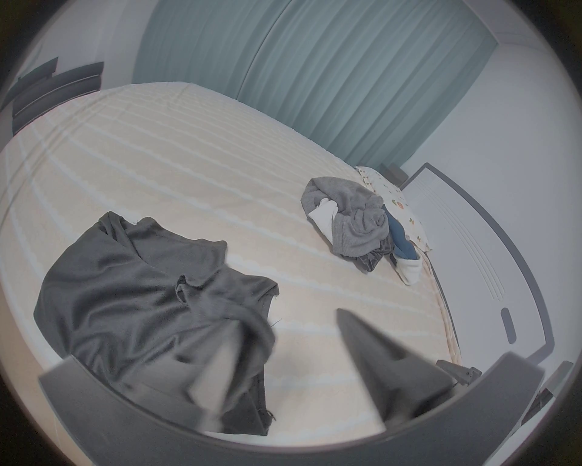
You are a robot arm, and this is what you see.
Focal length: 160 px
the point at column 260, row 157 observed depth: 471 millimeters
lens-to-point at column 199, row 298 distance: 153 millimeters
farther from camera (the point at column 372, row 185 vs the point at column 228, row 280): the point at column 372, row 185
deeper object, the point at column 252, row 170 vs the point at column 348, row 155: the point at column 348, row 155
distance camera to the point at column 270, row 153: 534 millimeters
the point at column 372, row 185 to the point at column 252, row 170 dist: 828 millimeters
